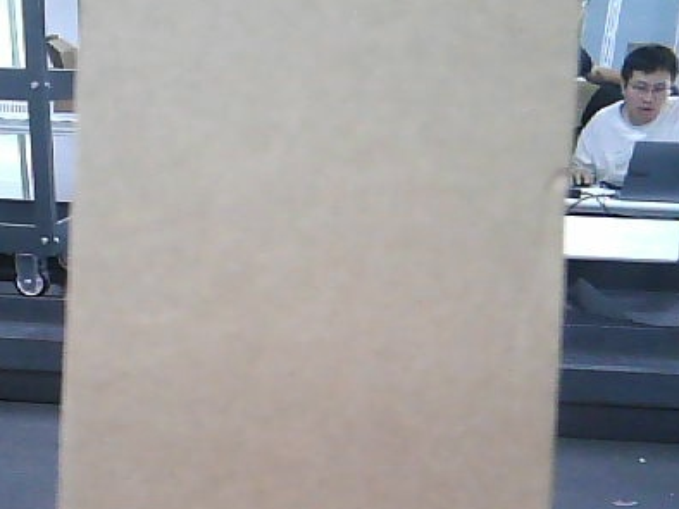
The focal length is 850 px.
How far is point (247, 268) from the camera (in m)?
0.083
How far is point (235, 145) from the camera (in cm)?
8.2
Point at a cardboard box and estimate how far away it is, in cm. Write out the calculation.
Pixel: (302, 428)
Edge pixels: (63, 398), (555, 421)
Span in the image = sqrt((555 - 63)^2 + (421 - 398)^2) = 493 px
True span: about 4.9 cm
Depth = focal length * true span / span in the image = 850 * 4.9 / 493 = 8.4 cm
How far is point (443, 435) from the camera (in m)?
0.083
